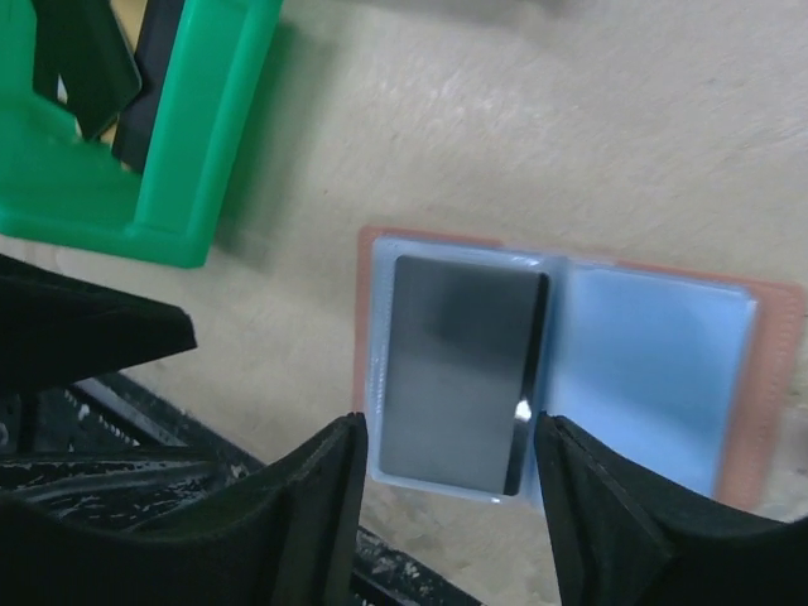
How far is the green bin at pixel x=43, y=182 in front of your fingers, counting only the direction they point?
Roughly 4.2 inches
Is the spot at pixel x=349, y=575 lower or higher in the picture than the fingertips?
Lower
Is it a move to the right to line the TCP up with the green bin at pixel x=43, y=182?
Nope
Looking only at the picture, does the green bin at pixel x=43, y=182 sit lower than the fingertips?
Nope
